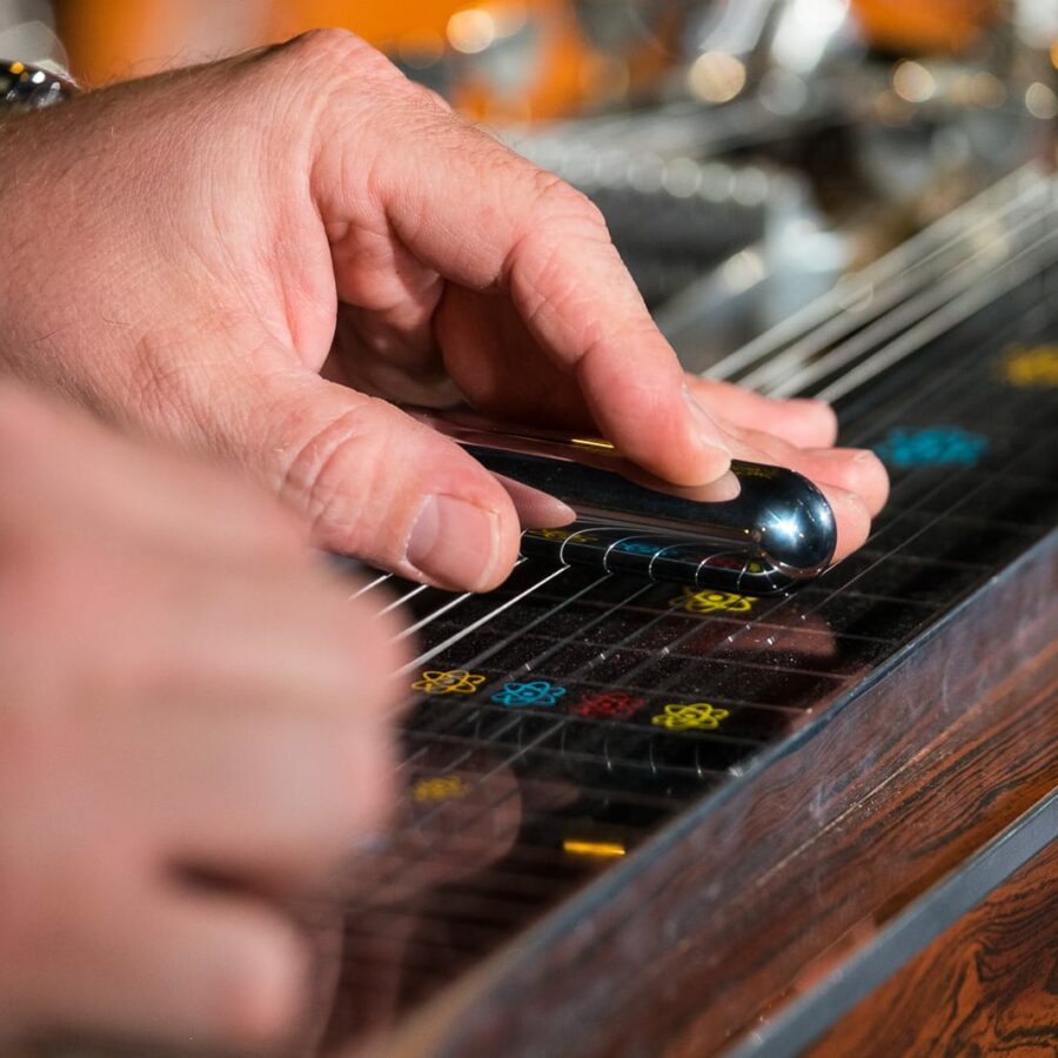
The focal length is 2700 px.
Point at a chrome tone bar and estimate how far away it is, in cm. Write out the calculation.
Pixel: (661, 511)
Edge pixels: (417, 413), (830, 557)
Size in the image = √((830 − 417)² + (557 − 413)²) = 437 px
Physical size ≈ 7.6 cm
Distance = focal length × physical size / size in the image = 2700 × 7.6 / 437 = 47.0 cm
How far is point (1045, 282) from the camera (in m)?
0.699
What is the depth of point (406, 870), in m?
0.385
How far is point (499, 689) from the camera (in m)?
0.443
